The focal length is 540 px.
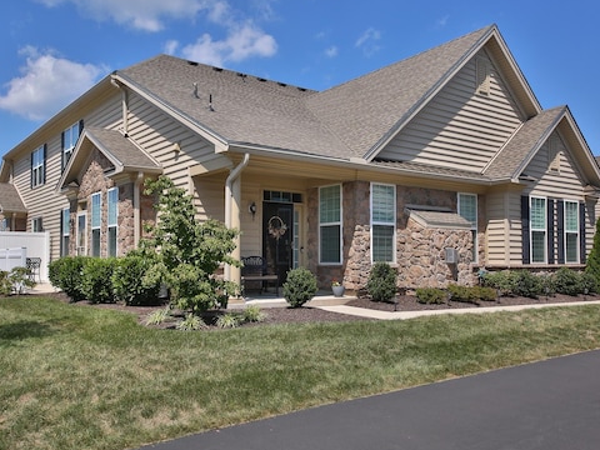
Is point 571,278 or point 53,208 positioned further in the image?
point 53,208

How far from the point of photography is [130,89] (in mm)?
15091

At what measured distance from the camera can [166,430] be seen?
16.1ft

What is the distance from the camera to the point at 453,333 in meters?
9.35

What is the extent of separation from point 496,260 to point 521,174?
2.66 m

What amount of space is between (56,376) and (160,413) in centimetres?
162

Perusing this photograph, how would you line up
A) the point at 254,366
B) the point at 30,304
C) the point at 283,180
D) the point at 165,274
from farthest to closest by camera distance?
the point at 283,180, the point at 30,304, the point at 165,274, the point at 254,366

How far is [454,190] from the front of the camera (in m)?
15.7

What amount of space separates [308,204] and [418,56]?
7069 mm

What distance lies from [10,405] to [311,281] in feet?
21.9

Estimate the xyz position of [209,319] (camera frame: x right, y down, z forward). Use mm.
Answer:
(-1571, 1632, 9340)

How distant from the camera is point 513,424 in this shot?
5234mm

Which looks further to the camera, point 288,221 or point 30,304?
point 288,221

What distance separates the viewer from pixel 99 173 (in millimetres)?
14928

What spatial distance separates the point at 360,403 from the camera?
5894 mm

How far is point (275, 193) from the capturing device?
1436 cm

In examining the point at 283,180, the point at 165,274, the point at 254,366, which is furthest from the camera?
the point at 283,180

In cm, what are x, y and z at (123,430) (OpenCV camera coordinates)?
(-161, 187, 487)

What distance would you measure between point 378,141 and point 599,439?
32.3ft

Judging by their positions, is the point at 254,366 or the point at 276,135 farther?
the point at 276,135

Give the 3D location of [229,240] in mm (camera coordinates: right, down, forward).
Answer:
(-1232, 272, 9434)

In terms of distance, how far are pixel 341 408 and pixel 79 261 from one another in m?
9.25

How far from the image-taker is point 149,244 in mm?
8986
